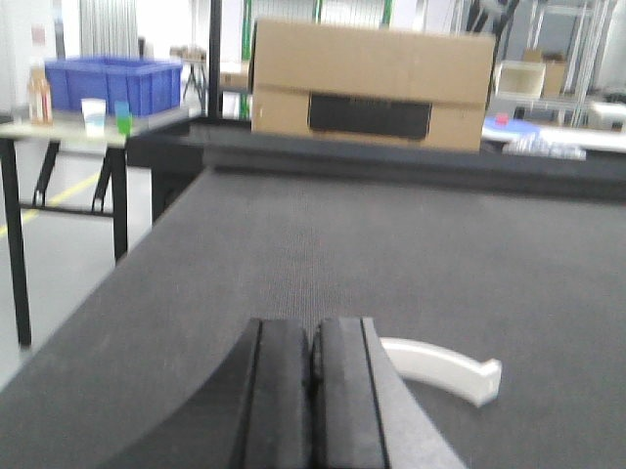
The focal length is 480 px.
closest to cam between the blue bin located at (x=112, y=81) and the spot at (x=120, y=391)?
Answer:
spot at (x=120, y=391)
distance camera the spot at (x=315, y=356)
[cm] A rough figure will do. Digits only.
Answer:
10
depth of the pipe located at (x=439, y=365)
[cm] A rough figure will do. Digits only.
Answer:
38
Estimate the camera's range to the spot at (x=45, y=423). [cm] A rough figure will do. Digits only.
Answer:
31
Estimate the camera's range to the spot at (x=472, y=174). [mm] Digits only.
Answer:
958
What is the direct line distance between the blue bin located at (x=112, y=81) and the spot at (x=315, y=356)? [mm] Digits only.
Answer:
1536
